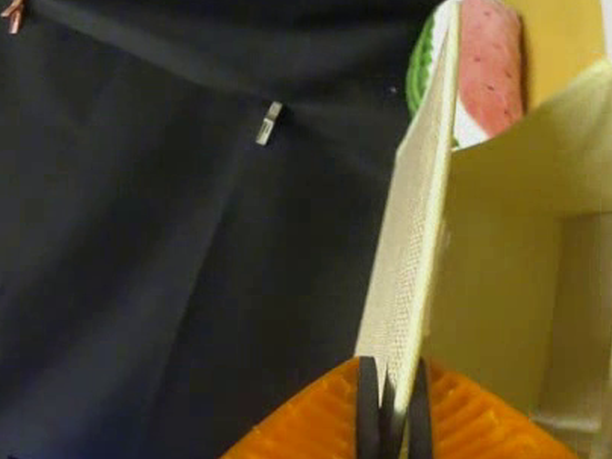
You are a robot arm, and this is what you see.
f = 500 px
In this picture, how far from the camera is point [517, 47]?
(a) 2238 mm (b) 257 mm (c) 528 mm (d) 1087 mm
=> (c) 528 mm
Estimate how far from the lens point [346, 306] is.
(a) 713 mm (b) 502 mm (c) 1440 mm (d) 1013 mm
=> (d) 1013 mm
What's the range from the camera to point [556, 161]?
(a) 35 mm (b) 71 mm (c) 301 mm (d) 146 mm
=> (c) 301 mm
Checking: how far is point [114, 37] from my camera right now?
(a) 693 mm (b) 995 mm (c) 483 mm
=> (b) 995 mm
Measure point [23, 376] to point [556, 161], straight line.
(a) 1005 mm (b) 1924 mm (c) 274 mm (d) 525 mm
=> (a) 1005 mm
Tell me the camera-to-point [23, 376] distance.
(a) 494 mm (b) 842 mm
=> (b) 842 mm
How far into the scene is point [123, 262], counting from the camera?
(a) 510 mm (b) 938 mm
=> (b) 938 mm
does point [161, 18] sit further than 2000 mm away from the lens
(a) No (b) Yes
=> (a) No
